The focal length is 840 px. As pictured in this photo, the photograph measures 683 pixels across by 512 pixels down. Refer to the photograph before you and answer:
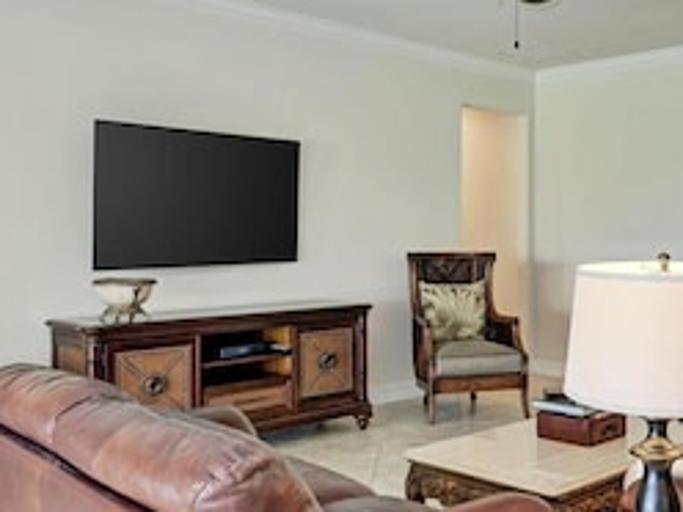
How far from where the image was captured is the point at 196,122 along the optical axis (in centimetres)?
496

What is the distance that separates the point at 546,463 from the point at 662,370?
1.62 m

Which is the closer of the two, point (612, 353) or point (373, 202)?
point (612, 353)

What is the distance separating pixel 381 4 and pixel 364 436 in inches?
99.0

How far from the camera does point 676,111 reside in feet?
19.1

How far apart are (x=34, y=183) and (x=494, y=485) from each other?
284cm

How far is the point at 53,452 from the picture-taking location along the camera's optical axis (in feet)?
6.28

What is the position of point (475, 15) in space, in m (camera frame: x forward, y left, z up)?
(5.02, -0.83, 1.47)

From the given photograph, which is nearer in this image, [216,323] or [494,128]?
[216,323]

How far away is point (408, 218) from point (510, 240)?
140cm

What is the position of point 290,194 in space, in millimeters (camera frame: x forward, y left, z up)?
(5303, 283, 386)

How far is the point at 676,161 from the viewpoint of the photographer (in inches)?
230

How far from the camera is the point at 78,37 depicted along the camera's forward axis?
4527 mm

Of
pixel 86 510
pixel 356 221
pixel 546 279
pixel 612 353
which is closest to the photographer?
pixel 612 353

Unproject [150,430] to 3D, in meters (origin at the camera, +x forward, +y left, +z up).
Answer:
(1.65, 0.34, -0.32)

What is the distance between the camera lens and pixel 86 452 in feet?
5.71

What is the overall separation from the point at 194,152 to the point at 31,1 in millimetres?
1085

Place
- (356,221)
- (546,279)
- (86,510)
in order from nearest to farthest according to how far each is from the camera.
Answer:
(86,510)
(356,221)
(546,279)

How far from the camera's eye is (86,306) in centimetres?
462

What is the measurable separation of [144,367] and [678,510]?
10.7ft

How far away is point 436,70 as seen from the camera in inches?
239

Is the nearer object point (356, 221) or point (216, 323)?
point (216, 323)

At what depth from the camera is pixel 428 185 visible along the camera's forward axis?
6054mm
